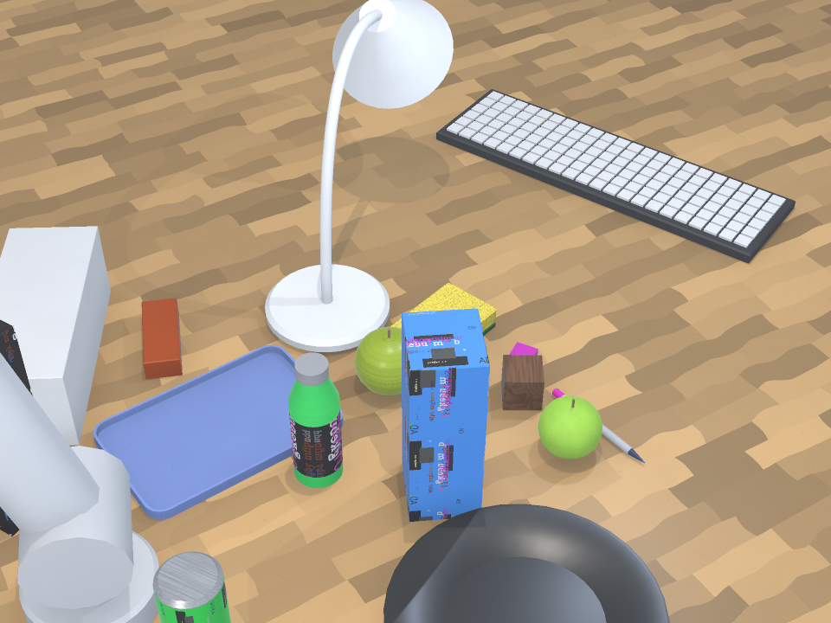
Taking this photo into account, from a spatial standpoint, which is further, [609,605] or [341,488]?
[341,488]

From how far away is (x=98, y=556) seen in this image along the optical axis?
99.5 cm

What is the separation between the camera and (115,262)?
145.3cm

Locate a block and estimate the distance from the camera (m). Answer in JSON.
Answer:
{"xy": [522, 382], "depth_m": 1.254}

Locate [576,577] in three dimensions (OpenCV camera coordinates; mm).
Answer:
(142, 234, 1121)

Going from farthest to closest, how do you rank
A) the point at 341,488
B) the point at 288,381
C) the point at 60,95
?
the point at 60,95
the point at 288,381
the point at 341,488

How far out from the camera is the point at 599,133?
1.625 meters

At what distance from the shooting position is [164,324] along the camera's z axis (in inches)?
52.65

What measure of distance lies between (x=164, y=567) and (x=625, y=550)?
411 millimetres

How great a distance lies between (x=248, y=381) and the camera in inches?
51.37

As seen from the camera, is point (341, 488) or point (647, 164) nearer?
point (341, 488)

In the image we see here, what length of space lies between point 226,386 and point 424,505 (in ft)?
0.871

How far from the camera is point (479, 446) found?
3.650ft

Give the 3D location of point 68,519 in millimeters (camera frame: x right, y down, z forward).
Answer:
(-269, 161, 987)

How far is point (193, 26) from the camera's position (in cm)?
186.3

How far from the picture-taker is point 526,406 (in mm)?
1276

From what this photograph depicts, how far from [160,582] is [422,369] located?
267 mm

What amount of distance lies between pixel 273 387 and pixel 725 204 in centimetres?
59.3

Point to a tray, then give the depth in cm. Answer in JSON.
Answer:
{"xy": [204, 433], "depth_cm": 125.0}
